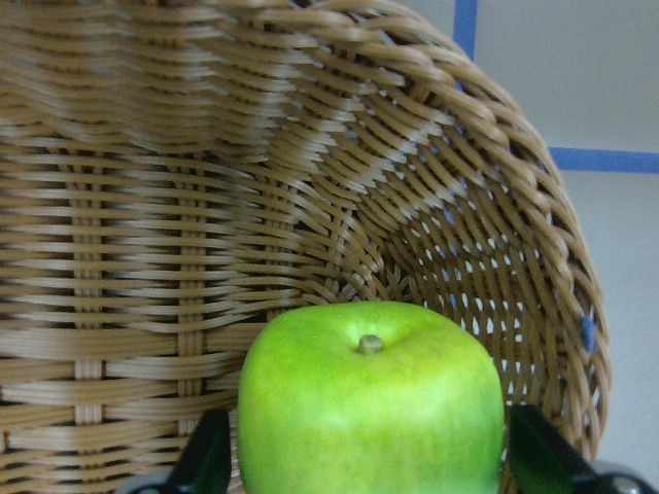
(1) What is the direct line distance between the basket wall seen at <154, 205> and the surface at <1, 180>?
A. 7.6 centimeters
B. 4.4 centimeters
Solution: B
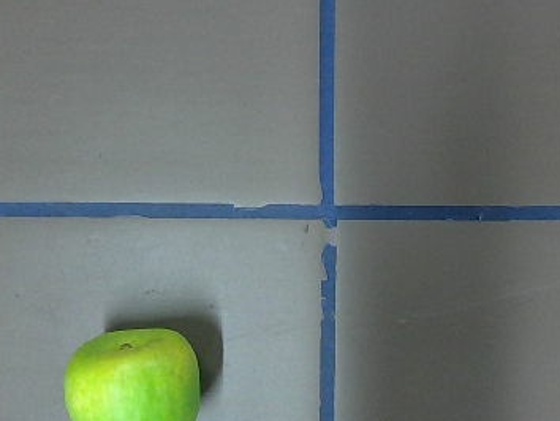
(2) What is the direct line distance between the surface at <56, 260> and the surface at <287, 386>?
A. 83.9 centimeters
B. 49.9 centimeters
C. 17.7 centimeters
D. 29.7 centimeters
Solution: C
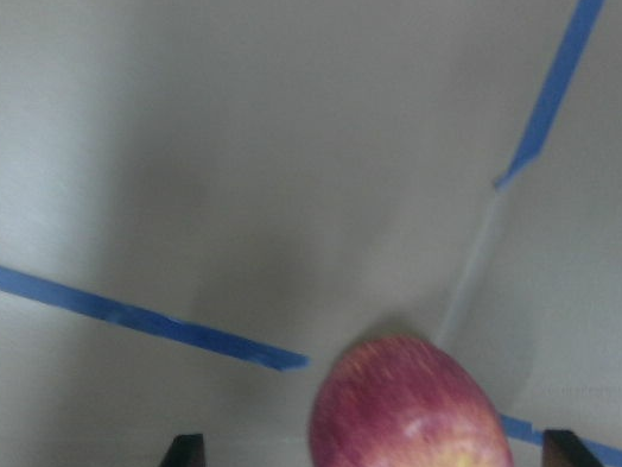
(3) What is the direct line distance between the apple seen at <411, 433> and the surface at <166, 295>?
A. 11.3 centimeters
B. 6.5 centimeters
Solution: A
